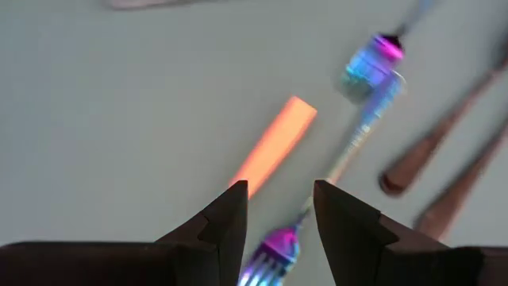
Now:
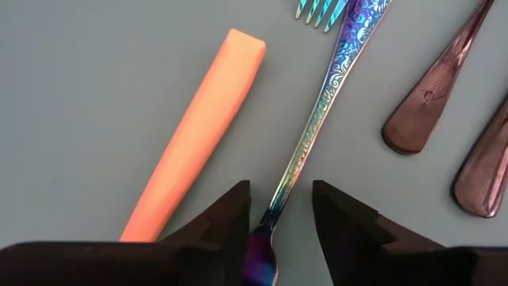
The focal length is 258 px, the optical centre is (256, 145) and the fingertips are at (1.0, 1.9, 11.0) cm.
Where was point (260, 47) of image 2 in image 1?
[313, 113]
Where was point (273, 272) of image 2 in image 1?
[293, 259]
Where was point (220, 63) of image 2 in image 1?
[281, 119]
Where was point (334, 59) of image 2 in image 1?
[357, 126]
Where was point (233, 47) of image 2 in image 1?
[293, 109]
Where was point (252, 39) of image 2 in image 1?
[308, 106]
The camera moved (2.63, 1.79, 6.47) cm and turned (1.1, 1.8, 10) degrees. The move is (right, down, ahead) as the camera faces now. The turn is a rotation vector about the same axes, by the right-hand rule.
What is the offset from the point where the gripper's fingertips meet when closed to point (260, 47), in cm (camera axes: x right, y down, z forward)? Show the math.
Same point in image 1: (313, 113)
Lens distortion: small
Without the rotation = (313, 113) rotated by (-1.1, -1.8, -10) degrees = (299, 110)
Shift in y = 110 − 47 = 63 px
Pixels from centre = 110 − 145 = -35 px
Depth = (focal length × move down − pixels from centre × move ahead) ÷ shift = (258 × 1.79 − (-35) × 6.47) ÷ 63 = (461.82 − (-226.45)) ÷ 63 = 688.27 ÷ 63 = 10.9 cm
Right of the camera = (x − centre x) × depth ÷ focal length = (260 − 256) × 10.9 ÷ 258 = 0.2 cm
Down from the camera = (y − centre y) × depth ÷ focal length = (47 − 145) × 10.9 ÷ 258 = -4.1 cm
Offset = (right, down, depth) − fingertips = (0.2, -4.1, 10.9) − (1.0, 1.9, 11.0) = (-0.8, -6.0, -0.1) cm
Would the fingertips close on that exact spot? no
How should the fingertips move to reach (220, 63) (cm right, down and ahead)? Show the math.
Same point in image 1: (281, 119)
Lens distortion: small
Without the rotation = (281, 119) rotated by (-1.1, -1.8, -10) degrees = (268, 121)
Shift in y = 121 − 63 = 58 px
Pixels from centre = 121 − 145 = -24 px
Depth = (focal length × move down − pixels from centre × move ahead) ÷ shift = (258 × 1.79 − (-24) × 6.47) ÷ 58 = (461.82 − (-155.28)) ÷ 58 = 617.1 ÷ 58 = 10.6 cm
Right of the camera = (x − centre x) × depth ÷ focal length = (220 − 256) × 10.6 ÷ 258 = -1.5 cm
Down from the camera = (y − centre y) × depth ÷ focal length = (63 − 145) × 10.6 ÷ 258 = -3.4 cm
Offset = (right, down, depth) − fingertips = (-1.5, -3.4, 10.6) − (1.0, 1.9, 11.0) = (-2.5, -5.3, -0.4) cm
Would the fingertips close on that exact spot? no
